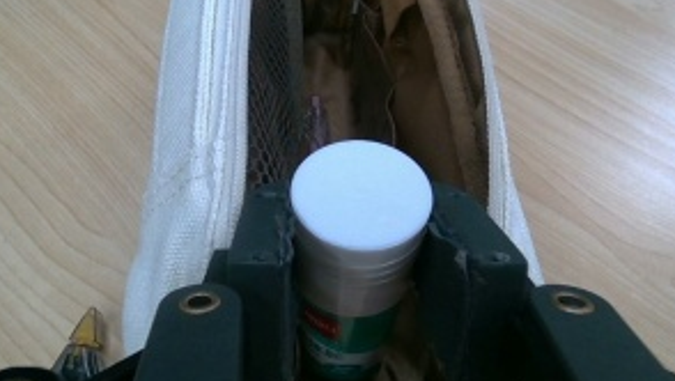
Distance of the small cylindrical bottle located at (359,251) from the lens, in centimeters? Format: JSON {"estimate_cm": 8.3}
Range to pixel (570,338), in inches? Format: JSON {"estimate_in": 2.5}
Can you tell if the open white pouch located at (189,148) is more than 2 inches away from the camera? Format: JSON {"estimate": true}
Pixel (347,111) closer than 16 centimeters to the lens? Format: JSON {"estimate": false}
